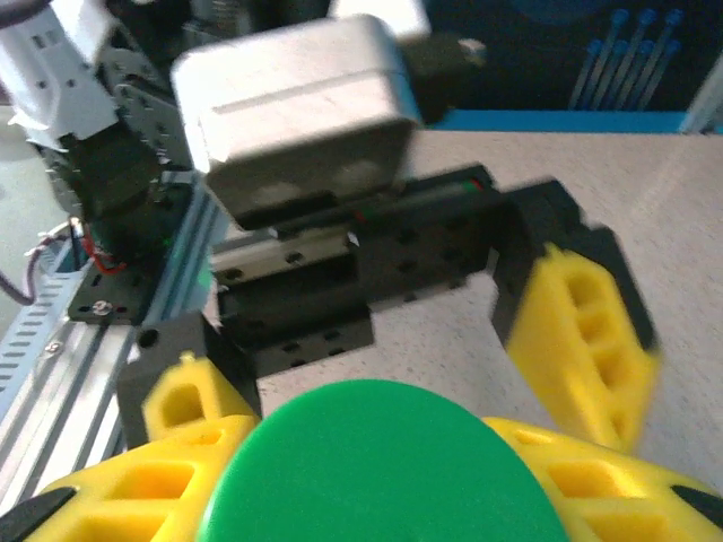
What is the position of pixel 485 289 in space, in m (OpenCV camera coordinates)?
(0.122, 0.014, 0.441)

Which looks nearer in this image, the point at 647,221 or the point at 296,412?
the point at 296,412

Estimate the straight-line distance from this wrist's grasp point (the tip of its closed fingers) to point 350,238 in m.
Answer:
0.07

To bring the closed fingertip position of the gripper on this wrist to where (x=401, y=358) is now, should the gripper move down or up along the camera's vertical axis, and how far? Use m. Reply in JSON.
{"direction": "down", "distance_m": 0.038}

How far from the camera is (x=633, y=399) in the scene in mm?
120

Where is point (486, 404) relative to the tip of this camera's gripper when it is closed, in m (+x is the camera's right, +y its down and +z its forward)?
(0.099, 0.071, 0.268)

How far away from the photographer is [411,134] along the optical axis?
3.50 inches

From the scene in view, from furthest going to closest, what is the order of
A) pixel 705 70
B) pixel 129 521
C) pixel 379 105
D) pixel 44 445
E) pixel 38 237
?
pixel 705 70
pixel 38 237
pixel 44 445
pixel 379 105
pixel 129 521

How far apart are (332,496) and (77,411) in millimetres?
384

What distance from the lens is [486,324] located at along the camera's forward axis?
41.3 centimetres

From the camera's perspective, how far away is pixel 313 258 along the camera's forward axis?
147mm

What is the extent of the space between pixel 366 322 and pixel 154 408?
0.08m

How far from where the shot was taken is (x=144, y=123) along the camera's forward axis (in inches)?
8.57

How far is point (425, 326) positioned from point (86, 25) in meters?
0.32

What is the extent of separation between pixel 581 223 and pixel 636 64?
67.1cm

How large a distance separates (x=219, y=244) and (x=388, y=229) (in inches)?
2.20

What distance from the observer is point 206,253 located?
18.45 inches

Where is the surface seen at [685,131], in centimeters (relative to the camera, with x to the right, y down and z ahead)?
(50.9, -22.8, 69.1)

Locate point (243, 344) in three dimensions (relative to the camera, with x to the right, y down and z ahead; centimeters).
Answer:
(-4.4, 2.6, 16.2)

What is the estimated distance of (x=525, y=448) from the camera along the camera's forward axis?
7.3cm

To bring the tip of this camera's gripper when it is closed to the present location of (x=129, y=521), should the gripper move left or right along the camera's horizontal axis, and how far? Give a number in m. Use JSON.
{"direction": "left", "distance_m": 0.032}

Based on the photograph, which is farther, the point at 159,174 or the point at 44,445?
the point at 159,174

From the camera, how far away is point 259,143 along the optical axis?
7.8 centimetres

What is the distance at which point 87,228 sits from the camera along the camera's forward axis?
0.41 metres

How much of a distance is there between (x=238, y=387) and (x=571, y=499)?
10.6 cm

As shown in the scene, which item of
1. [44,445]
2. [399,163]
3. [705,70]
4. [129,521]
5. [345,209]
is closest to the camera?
[129,521]

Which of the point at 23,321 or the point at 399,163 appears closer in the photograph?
the point at 399,163
